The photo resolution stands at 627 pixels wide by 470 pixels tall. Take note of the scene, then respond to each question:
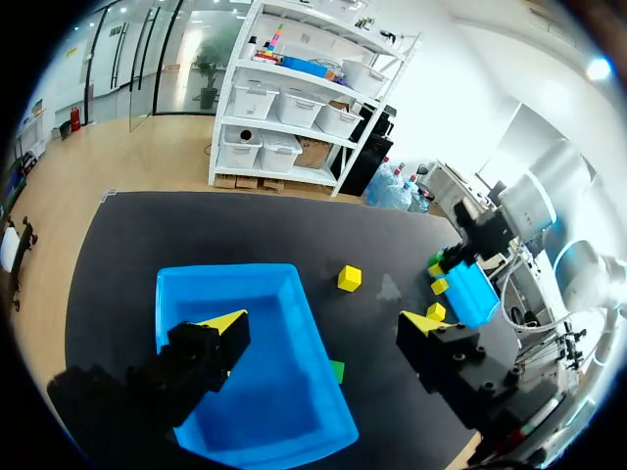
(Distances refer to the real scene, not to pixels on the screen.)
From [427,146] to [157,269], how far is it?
3.063 meters

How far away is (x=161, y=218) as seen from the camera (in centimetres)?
28.3

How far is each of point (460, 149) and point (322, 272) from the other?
11.313 ft

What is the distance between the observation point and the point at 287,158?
145.8 centimetres

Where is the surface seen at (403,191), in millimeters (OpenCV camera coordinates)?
(713, -423, 1704)

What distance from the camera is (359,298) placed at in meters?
0.350

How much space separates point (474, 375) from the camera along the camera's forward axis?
4.3 centimetres

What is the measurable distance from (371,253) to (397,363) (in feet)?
0.790

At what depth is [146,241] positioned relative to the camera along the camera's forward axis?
24.5cm

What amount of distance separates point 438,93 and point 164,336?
2977 millimetres

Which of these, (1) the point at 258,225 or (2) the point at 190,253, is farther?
(1) the point at 258,225

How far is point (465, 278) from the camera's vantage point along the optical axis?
522 millimetres

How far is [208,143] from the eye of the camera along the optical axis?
173.4cm

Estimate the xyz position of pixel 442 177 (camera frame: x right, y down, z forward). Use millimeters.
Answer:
(1998, -1027, 2932)

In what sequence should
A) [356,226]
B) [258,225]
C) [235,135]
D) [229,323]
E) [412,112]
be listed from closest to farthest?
1. [229,323]
2. [258,225]
3. [356,226]
4. [235,135]
5. [412,112]

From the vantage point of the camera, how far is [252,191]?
1504 millimetres

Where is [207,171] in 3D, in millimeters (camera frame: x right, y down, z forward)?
(-967, -562, 1466)

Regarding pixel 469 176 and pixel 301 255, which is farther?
pixel 469 176

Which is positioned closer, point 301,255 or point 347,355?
point 347,355

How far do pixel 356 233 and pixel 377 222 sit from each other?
10.5 cm

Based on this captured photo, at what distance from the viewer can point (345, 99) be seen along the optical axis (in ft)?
5.101

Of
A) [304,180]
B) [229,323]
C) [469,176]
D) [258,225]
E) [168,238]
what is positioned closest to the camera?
[229,323]

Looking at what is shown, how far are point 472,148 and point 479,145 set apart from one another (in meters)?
0.208
